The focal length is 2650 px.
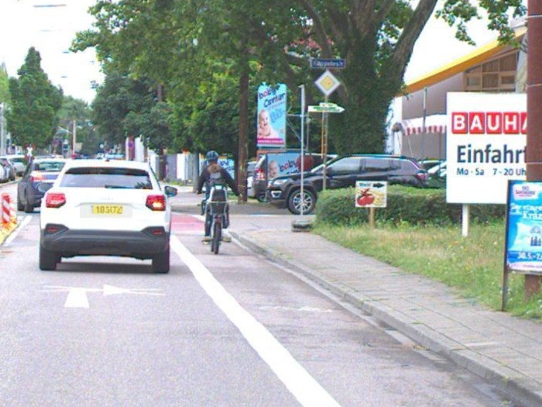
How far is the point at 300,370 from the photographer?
20.8m

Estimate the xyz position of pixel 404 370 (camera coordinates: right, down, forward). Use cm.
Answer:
(107, 132, 2119)

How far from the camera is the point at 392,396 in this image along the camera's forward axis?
18708 mm

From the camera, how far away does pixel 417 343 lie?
2445 centimetres

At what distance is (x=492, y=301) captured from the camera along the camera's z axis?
2851 cm

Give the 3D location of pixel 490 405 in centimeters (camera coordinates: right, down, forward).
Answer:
(152, 138, 1844)

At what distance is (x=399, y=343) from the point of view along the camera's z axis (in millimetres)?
24401

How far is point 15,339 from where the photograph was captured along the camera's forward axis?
23.4 meters

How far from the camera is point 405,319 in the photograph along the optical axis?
2693 centimetres

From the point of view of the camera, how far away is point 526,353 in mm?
21789

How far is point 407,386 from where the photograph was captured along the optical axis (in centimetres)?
1976

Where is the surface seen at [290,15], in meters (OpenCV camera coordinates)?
(0.55, -5.17, 73.35)
